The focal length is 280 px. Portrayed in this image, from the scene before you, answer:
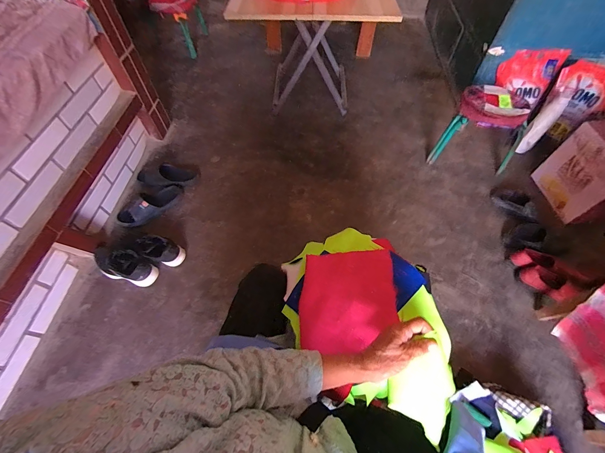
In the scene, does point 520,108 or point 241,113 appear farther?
point 241,113

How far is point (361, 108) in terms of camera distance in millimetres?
1598

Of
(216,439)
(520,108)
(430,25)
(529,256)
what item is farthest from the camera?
(430,25)

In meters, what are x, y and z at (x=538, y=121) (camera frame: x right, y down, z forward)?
(1.101, -0.487, 1.287)

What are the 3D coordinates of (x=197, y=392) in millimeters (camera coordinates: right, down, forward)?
(-110, 174, 290)

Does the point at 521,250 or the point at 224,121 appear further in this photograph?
the point at 224,121

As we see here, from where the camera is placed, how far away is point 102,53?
1.051m

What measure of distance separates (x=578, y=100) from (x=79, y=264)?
2186 mm

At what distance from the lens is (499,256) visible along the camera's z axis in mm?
1096

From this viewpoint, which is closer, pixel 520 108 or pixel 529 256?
pixel 529 256

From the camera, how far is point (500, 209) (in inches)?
46.48

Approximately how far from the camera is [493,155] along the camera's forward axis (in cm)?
135.1

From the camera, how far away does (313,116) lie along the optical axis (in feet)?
5.149

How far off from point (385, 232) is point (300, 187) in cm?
43.8

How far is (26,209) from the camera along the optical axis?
84.3 centimetres

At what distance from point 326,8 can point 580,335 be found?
140.7cm

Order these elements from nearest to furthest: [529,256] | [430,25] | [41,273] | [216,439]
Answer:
1. [216,439]
2. [41,273]
3. [529,256]
4. [430,25]

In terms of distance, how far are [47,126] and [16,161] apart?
0.157 metres

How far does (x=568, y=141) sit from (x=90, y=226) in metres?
1.943

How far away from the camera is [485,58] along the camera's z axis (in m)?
1.344

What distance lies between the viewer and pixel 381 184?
1.300m

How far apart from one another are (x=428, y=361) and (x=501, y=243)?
37.98 inches

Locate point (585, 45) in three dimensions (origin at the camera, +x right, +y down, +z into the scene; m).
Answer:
(1.278, -0.817, 1.248)
